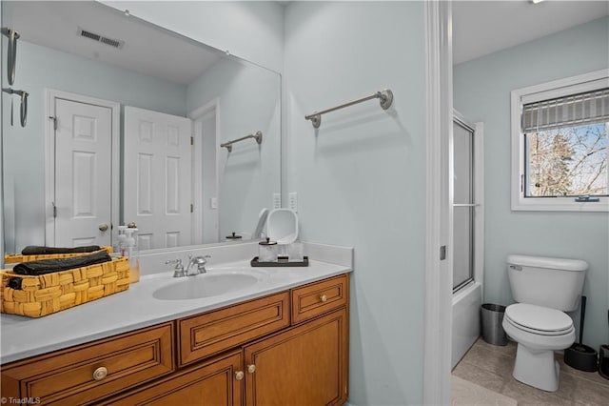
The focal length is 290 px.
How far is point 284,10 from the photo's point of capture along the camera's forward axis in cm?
195

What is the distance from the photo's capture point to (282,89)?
76.9 inches

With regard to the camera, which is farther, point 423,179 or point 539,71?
point 539,71

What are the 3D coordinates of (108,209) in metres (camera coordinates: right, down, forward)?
(-0.86, 0.03, 1.28)

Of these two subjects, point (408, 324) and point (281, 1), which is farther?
point (281, 1)

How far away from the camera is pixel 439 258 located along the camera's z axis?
124cm

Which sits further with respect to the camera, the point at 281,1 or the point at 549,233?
the point at 549,233

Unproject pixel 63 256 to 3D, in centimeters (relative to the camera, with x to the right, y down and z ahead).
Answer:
(-88, 20, 107)

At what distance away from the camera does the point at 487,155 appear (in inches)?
102

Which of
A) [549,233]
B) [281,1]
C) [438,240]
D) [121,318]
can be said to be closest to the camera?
[121,318]

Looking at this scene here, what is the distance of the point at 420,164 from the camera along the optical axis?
4.25 ft

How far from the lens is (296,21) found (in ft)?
6.16

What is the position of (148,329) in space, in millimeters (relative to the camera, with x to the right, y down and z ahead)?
(-445, 360, 831)

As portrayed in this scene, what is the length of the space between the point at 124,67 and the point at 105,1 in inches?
10.1

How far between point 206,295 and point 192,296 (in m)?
0.06

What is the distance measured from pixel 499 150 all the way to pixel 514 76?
616 mm

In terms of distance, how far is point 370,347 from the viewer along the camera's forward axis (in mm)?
1463

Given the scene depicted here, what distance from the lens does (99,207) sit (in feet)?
4.14

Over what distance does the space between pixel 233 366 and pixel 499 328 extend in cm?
231

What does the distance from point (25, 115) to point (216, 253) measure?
0.97m

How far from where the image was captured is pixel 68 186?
1.18 meters

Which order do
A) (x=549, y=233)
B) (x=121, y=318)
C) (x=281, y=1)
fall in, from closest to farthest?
(x=121, y=318) < (x=281, y=1) < (x=549, y=233)

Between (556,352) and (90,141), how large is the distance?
10.9 ft
